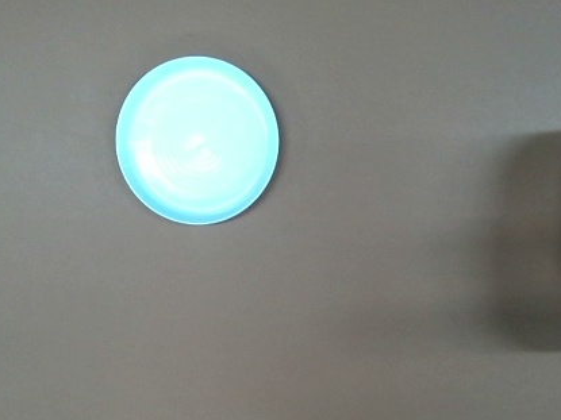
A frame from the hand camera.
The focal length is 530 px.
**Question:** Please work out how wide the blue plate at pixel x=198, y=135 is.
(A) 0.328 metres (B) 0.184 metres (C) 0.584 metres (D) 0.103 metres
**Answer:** B

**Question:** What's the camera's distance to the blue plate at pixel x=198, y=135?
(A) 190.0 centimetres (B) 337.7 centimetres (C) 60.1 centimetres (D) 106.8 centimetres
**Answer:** C

